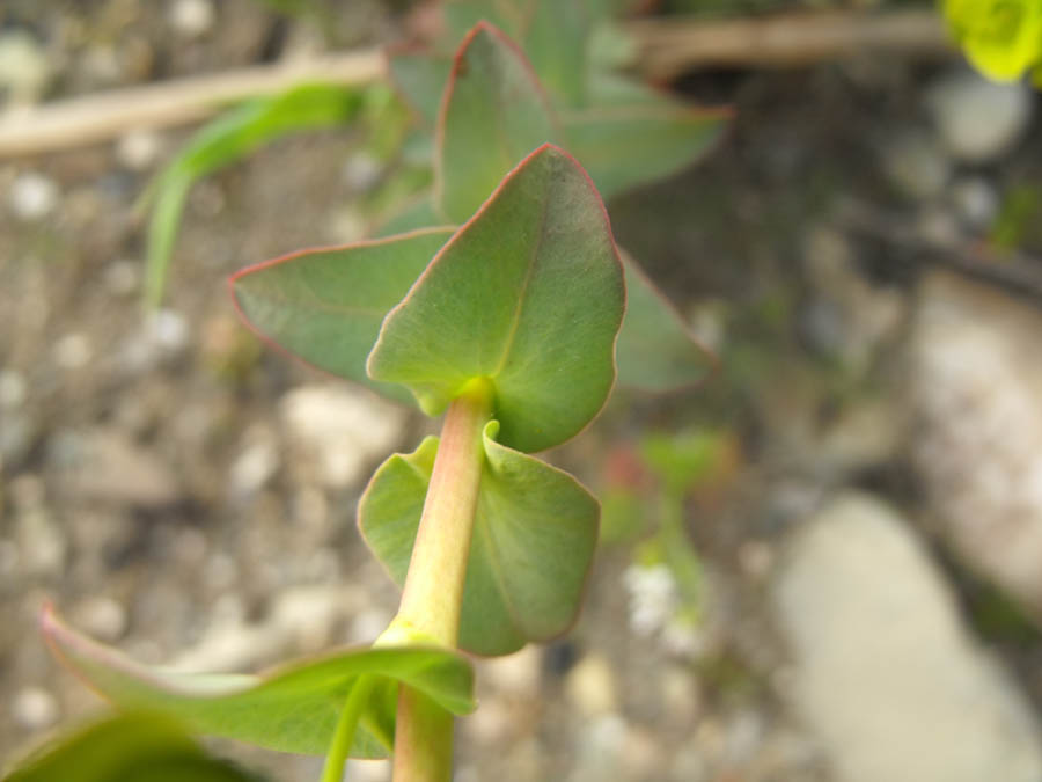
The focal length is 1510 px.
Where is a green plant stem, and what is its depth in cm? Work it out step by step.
Pixel: (448, 520)
Opposite edges: (427, 636), (474, 381)
Apparent size = √((474 − 427)² + (636 − 381)²) = 259 px
Physical size ≈ 1.3 cm
Depth = focal length × physical size / apparent size = 1510 × 1.3 / 259 = 7.6 cm
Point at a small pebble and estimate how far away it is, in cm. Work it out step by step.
Pixel: (978, 116)
Opposite edges: (926, 103), (1027, 126)
Apparent size = √((1027 − 926)² + (126 − 103)²) = 104 px
Physical size ≈ 1.0 cm
Depth = focal length × physical size / apparent size = 1510 × 1.0 / 104 = 14.5 cm
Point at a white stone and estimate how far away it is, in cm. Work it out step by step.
Pixel: (342, 429)
Opposite edges: (279, 407), (394, 446)
Apparent size = √((394 − 279)² + (446 − 407)²) = 121 px
Physical size ≈ 1.2 cm
Depth = focal length × physical size / apparent size = 1510 × 1.2 / 121 = 15.0 cm
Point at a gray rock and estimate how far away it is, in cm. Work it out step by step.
Pixel: (114, 469)
Opposite edges: (51, 446), (180, 494)
Apparent size = √((180 − 51)² + (494 − 446)²) = 138 px
Physical size ≈ 1.4 cm
Depth = focal length × physical size / apparent size = 1510 × 1.4 / 138 = 15.3 cm
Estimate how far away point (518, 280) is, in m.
0.079
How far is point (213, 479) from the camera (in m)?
0.153
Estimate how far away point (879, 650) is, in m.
0.149
